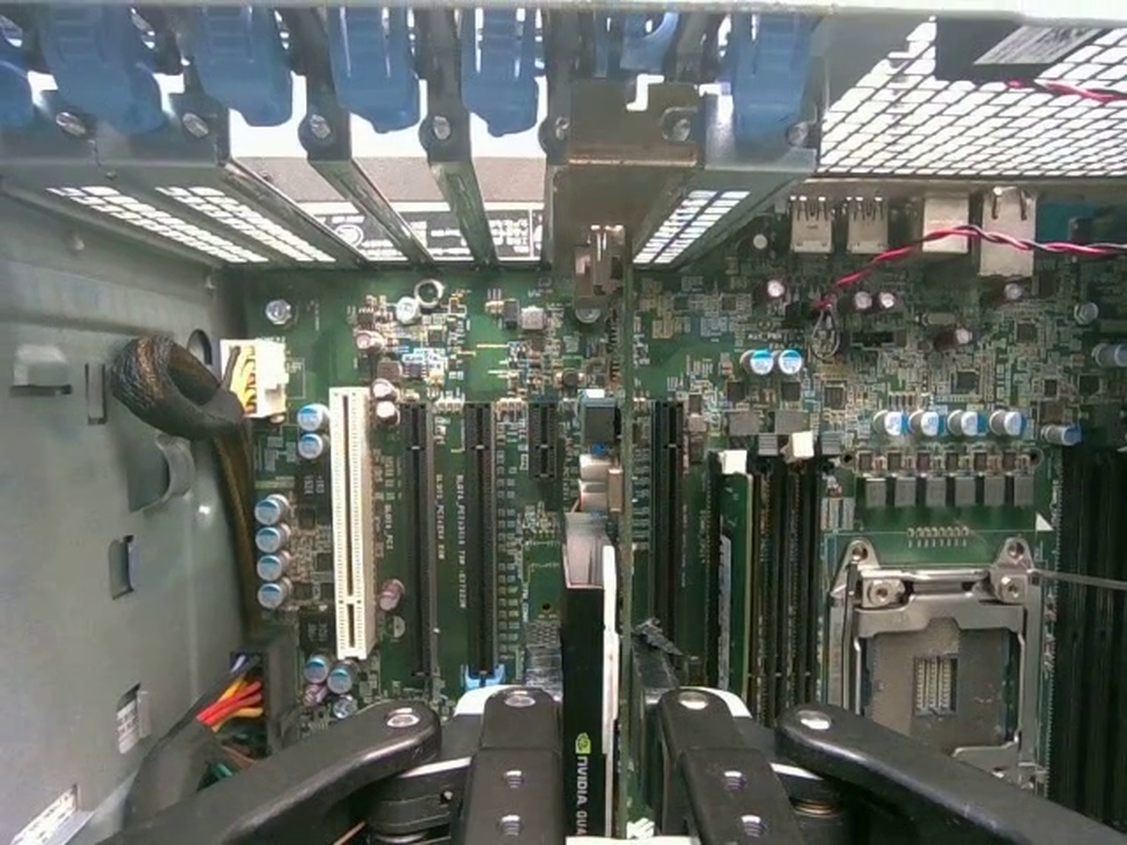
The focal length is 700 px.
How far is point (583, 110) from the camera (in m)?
0.113
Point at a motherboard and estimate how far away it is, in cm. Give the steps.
Location: (819, 484)
Edges: (256, 449), (1060, 513)
Size in the image = √((1060 - 256)² + (513 - 449)²) = 807 px
Actual size ≈ 27.5 cm
Depth = focal length · actual size / size in the image = 700 · 27.5 / 807 = 23.9 cm
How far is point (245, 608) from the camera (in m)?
0.227
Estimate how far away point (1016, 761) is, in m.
0.242
